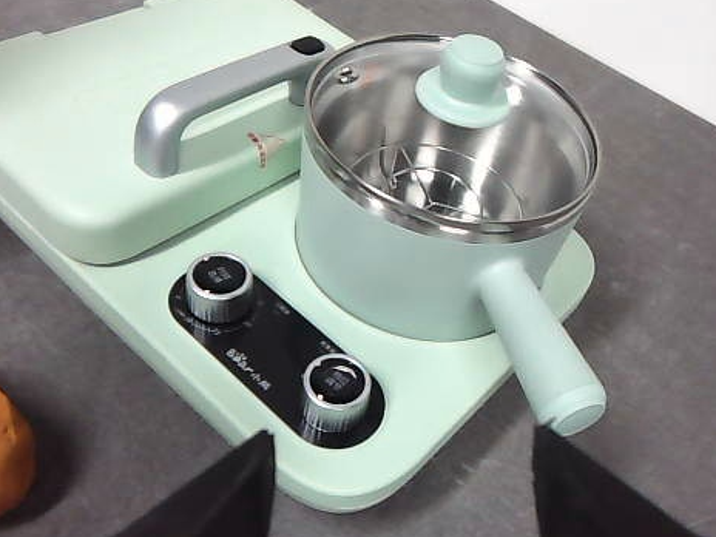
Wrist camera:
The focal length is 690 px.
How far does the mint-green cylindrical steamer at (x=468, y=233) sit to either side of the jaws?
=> 3.0 centimeters right
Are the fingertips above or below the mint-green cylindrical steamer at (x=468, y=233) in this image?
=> Below
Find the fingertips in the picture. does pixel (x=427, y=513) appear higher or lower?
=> Lower
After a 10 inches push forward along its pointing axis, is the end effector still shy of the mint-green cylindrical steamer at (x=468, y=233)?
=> No
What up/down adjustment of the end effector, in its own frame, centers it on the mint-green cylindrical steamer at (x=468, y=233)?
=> 2.1 centimeters down
